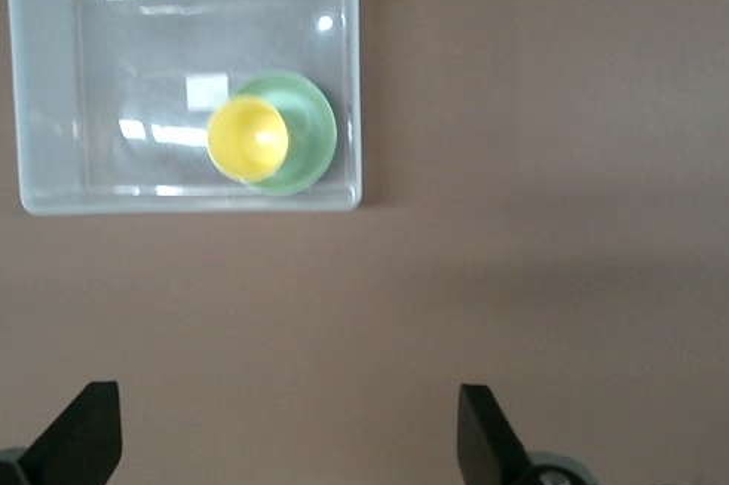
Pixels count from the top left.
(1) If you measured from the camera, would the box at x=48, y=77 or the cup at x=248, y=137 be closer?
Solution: the cup
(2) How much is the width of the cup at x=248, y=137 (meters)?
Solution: ~0.072 m
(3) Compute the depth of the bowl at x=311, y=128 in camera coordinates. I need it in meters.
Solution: ~0.554 m
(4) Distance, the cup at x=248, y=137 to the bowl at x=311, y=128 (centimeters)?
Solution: ~7.3 cm
